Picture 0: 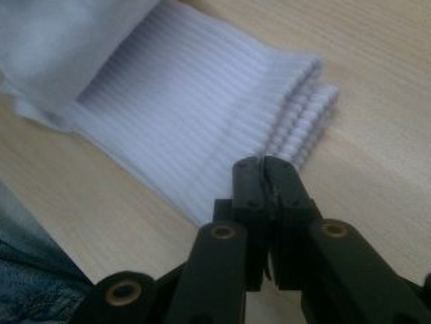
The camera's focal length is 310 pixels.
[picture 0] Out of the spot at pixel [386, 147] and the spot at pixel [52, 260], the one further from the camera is the spot at pixel [52, 260].
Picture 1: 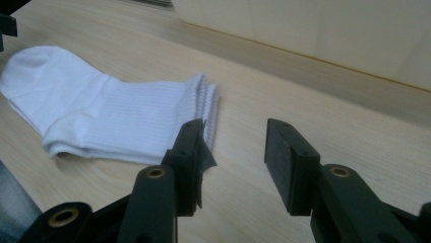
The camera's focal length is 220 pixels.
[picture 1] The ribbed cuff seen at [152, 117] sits 0.191 m from the camera.
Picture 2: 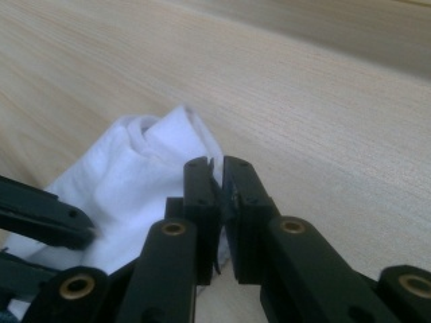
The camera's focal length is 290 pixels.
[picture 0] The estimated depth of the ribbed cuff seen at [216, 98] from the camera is 0.112 m.
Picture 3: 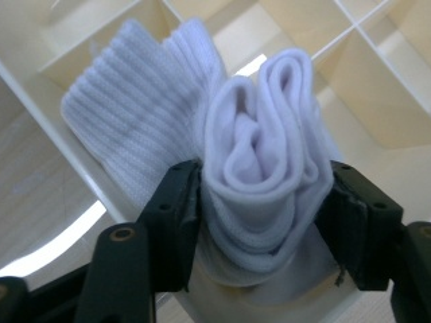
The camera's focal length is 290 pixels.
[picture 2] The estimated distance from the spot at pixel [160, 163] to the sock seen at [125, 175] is 0.012 m.
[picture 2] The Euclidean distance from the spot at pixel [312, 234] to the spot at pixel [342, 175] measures 0.068 m.
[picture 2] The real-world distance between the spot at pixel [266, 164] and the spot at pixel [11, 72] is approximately 0.210 m.
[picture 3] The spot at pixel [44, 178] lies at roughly 0.166 m from the camera.
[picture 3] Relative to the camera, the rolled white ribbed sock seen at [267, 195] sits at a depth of 0.074 m.
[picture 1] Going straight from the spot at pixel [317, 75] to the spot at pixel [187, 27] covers 0.150 m.
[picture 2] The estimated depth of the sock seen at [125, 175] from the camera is 0.094 m.
